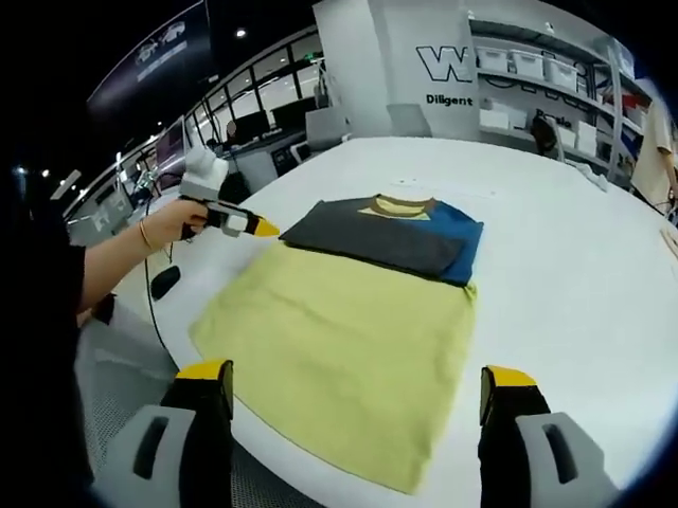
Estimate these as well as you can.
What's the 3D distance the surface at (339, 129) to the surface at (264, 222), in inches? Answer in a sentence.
The surface at (339, 129) and the surface at (264, 222) sit about 84.5 in from each other.

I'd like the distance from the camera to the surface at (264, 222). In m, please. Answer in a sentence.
The range from the camera to the surface at (264, 222) is 0.334 m.

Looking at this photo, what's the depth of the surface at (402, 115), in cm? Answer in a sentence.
From where the picture was taken, the surface at (402, 115) is about 162.9 cm away.

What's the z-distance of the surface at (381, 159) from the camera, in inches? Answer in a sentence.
The z-distance from the camera to the surface at (381, 159) is 27.4 in.

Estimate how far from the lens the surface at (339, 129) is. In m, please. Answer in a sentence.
The distance between the lens and the surface at (339, 129) is 2.010 m.

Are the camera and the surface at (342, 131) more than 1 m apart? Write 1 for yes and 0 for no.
1

